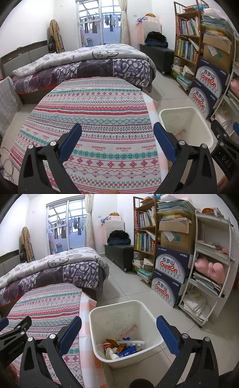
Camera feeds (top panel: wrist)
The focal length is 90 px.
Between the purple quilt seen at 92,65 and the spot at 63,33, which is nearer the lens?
The purple quilt seen at 92,65.
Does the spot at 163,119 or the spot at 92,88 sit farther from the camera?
The spot at 92,88.
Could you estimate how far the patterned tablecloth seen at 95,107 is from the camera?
About 0.369 meters.
